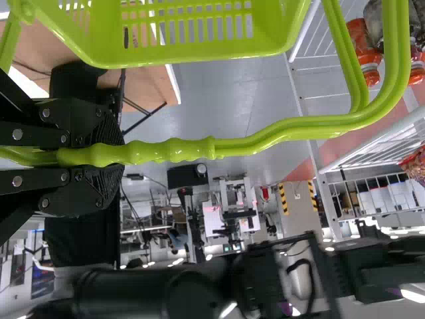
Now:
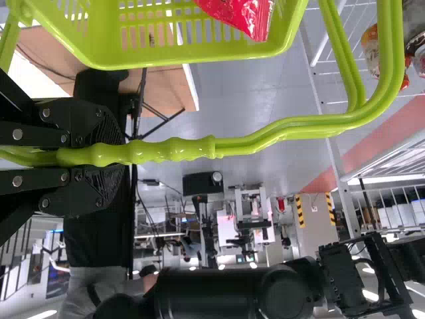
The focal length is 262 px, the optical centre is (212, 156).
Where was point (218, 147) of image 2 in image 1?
moved
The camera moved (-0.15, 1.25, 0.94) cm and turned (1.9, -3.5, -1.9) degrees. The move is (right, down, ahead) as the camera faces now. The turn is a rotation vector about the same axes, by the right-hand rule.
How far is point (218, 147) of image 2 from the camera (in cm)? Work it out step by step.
Match in image 1: it moved, so can't triangulate
Depth ≈ 17.8 cm
